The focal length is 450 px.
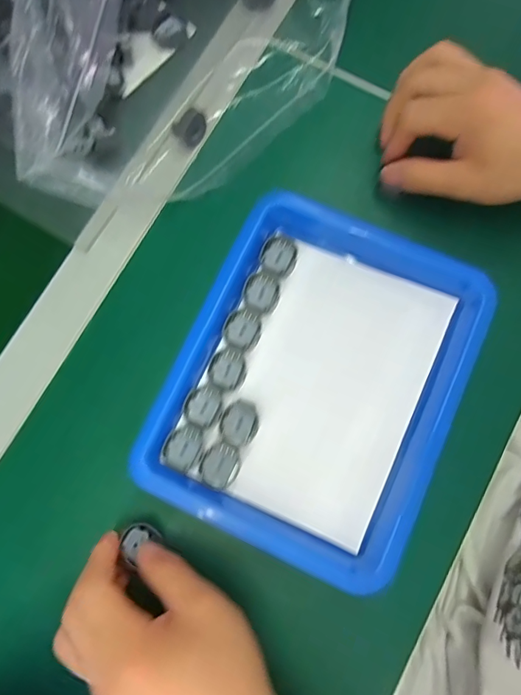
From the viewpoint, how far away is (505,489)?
37.7cm

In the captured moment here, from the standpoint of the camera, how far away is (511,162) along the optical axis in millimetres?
280

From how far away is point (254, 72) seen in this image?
0.35m

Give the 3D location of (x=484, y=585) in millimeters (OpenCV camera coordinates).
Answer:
(173, 183, 350)

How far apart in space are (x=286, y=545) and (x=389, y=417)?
0.12m

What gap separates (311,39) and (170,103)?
124 millimetres

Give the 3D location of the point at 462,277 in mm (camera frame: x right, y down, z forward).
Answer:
(136, -47, 304)

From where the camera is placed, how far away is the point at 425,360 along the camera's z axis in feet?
1.06

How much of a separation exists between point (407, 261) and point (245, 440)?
165 mm

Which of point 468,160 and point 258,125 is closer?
point 468,160

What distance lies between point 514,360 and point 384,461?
0.15 metres

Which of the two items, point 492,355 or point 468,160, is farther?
point 492,355

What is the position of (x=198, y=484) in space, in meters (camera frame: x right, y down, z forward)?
(-0.040, 0.089, 0.295)

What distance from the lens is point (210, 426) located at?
0.30 meters

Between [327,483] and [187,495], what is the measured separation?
9.5cm

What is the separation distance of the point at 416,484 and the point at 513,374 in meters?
0.14

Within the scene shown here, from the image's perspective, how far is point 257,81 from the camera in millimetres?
354

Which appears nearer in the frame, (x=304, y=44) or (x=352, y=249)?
(x=352, y=249)

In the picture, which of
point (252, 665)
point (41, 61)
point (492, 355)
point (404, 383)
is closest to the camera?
point (252, 665)

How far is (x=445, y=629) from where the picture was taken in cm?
34.8

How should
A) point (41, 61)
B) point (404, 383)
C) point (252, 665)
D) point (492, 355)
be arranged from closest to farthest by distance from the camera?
1. point (252, 665)
2. point (41, 61)
3. point (404, 383)
4. point (492, 355)

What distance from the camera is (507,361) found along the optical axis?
0.38 meters

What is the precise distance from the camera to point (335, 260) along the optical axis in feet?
1.06
